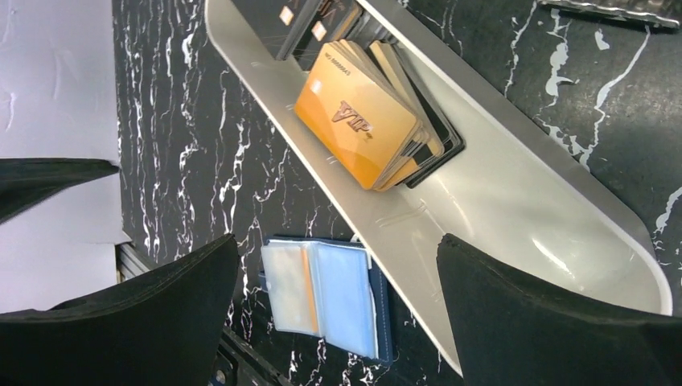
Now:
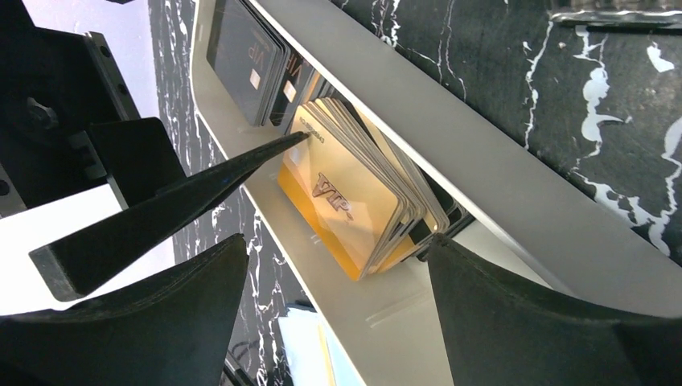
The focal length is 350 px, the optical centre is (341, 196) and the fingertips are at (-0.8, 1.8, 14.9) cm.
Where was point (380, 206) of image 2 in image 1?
[400, 126]
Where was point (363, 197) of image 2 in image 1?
[384, 119]
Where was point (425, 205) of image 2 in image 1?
[431, 132]
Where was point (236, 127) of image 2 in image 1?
[250, 61]
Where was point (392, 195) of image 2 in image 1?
[412, 117]
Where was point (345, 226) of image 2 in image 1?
[363, 144]
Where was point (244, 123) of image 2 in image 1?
[264, 57]
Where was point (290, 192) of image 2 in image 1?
[308, 120]
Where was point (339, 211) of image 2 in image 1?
[359, 132]
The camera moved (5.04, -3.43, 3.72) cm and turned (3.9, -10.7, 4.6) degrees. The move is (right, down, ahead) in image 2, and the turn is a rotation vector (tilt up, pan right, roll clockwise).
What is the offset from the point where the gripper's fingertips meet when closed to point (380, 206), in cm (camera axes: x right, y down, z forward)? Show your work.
Match in image 1: (400, 126)
Lens distortion: small
With the camera's turn undone = (400, 126) rotated by (-3.9, 10.7, -4.6) degrees = (464, 140)
Disparity in x = 464 - 380 = 84 px
Pixels from centre = 464 - 341 = 123 px
Depth = (focal length * move right - pixels from centre * move ahead) / disparity = (350 * 5.04 - 123 * 3.72) / 84 = (1764 - 457.56) / 84 = 1306.44 / 84 = 15.6 cm
Right of the camera = (x - centre x) * depth / focal length = (380 - 341) * 15.6 / 350 = 1.7 cm
Down from the camera = (y - centre y) * depth / focal length = (206 - 196) * 15.6 / 350 = 0.4 cm
Offset = (right, down, depth) - fingertips = (1.7, 0.4, 15.6) - (-0.8, 1.8, 14.9) = (2.5, -1.4, 0.7) cm
Between the fingers? maybe
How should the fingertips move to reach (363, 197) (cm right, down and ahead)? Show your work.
Match in image 1: (384, 119)
Lens distortion: small
With the camera's turn undone = (384, 119) rotated by (-3.9, 10.7, -4.6) degrees = (446, 135)
Disparity in x = 446 - 363 = 83 px
Pixels from centre = 446 - 341 = 105 px
Depth = (focal length * move right - pixels from centre * move ahead) / disparity = (350 * 5.04 - 105 * 3.72) / 83 = (1764 - 390.6) / 83 = 1373.4 / 83 = 16.5 cm
Right of the camera = (x - centre x) * depth / focal length = (363 - 341) * 16.5 / 350 = 1.0 cm
Down from the camera = (y - centre y) * depth / focal length = (197 - 196) * 16.5 / 350 = 0.0 cm
Offset = (right, down, depth) - fingertips = (1.0, 0.0, 16.5) - (-0.8, 1.8, 14.9) = (1.8, -1.8, 1.6) cm
Between the fingers? no
